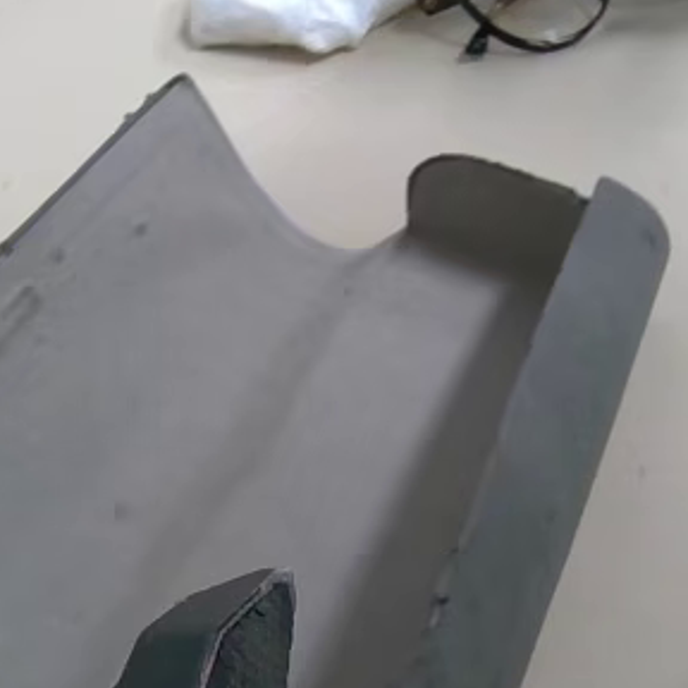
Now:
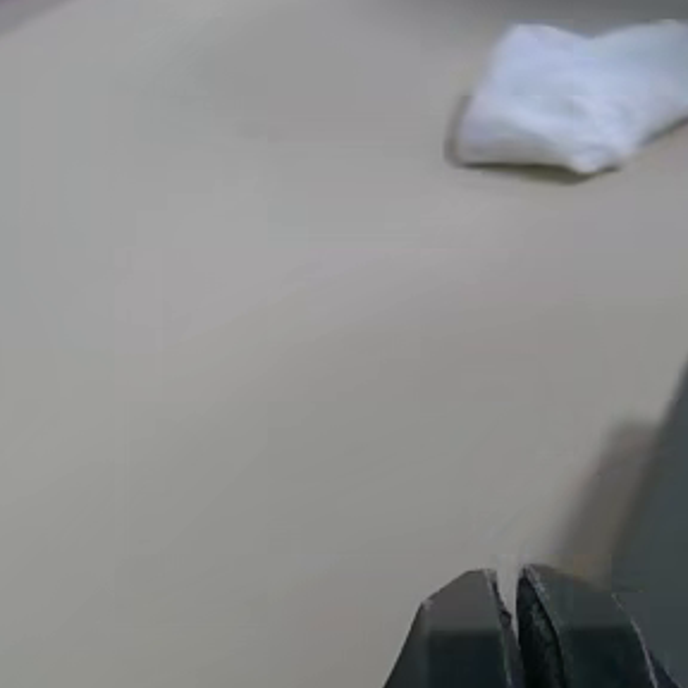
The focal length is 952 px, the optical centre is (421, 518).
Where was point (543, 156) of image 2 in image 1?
[275, 35]
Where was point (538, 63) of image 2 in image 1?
out of view
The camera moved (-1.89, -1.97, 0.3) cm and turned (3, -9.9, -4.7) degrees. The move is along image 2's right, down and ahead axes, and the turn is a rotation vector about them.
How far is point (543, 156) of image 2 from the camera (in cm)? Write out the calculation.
Same point in image 1: (275, 35)
Lens distortion: small
Corrected for the turn = (275, 35) rotated by (-3, 9.9, 4.7) degrees = (479, 96)
Shift in x = 479 - 543 = -64 px
Pixels from centre = 479 - 421 = 58 px
Depth = (focal length * move right - pixels from centre * move ahead) / shift = (952 * (-1.89) - 58 * 0.3) / (-64) = (-1799.28 - 17.4) / (-64) = -1816.68 / (-64) = 28.4 cm
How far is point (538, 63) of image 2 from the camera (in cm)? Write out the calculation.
Same point in image 1: out of view, so can't triangulate
Estimated depth: about 30.2 cm
